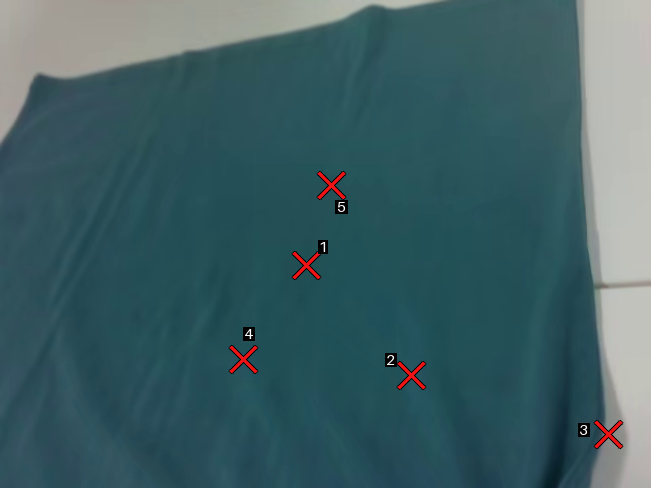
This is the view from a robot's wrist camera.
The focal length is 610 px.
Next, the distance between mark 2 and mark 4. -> approx. 0.100 m
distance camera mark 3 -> approx. 0.269 m
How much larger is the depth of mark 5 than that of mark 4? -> approx. 0.073 m
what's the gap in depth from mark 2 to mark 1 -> approx. 0.074 m
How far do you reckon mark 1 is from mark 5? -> approx. 0.070 m
